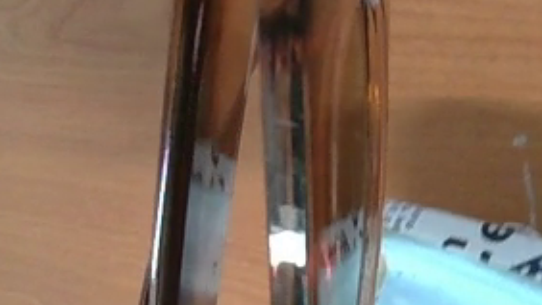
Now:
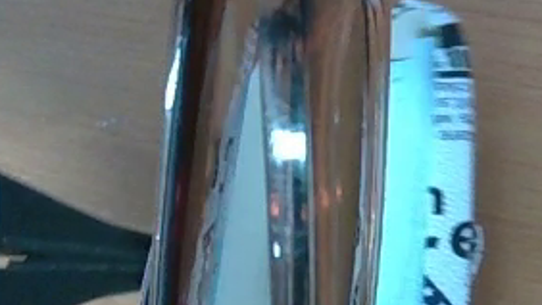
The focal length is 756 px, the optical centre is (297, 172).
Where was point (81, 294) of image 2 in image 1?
out of view
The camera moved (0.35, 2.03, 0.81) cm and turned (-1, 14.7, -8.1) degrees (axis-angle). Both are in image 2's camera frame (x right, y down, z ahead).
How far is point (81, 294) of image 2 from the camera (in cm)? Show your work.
Match in image 1: out of view, so can't triangulate
Estimated depth ≈ 21.1 cm
